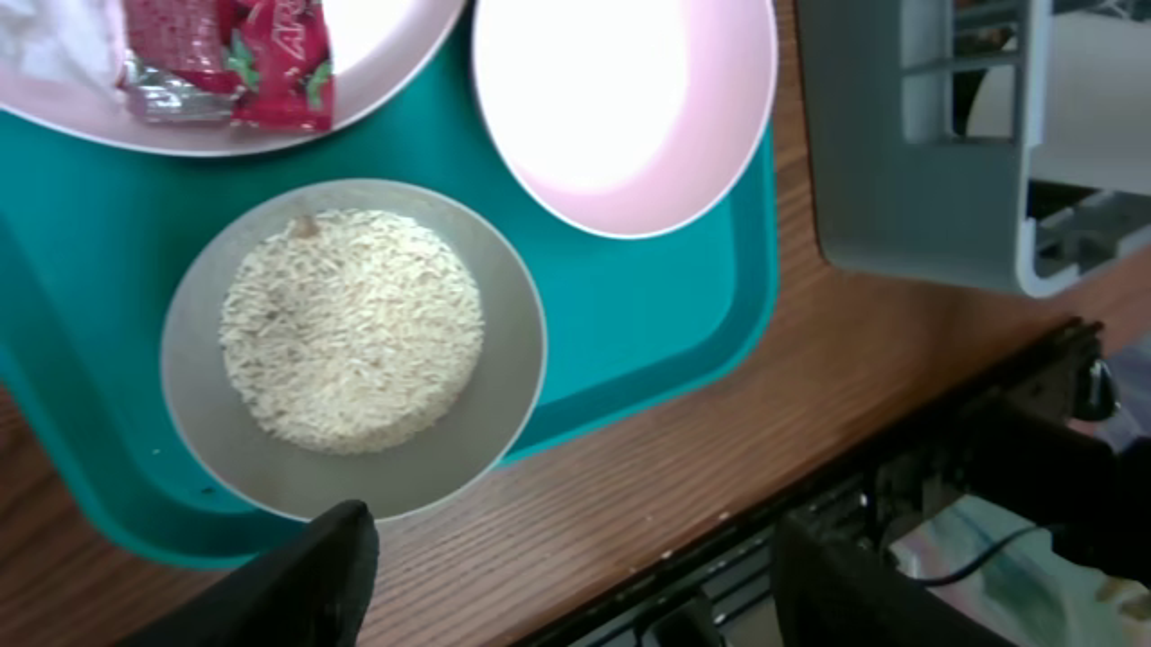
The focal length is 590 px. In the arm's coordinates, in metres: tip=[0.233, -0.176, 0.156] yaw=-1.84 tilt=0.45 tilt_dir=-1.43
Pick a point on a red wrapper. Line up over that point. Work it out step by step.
Red wrapper: pixel (229, 56)
Spot straight below the gripper: (416, 312)
Error right in the image ≈ -0.052 m
Error up in the image ≈ 0.085 m
Image right, in the arm's axes = (cos(yaw), sin(yaw)) = (cos(-1.84), sin(-1.84)) = (-0.266, -0.964)
Image up, in the arm's axes = (-sin(yaw), cos(yaw)) = (0.964, -0.266)
Move = error right × image right + error up × image up = -0.052 × (-0.266, -0.964) + 0.085 × (0.964, -0.266) = (0.096, 0.028) m
New position = tip + move = (0.233, -0.176) + (0.096, 0.028) = (0.329, -0.148) m
Distance to move = √(0.096² + 0.028²) = 0.100 m
Lined up already (within 0.02 m)? 0.100 ≥ 0.02, so no
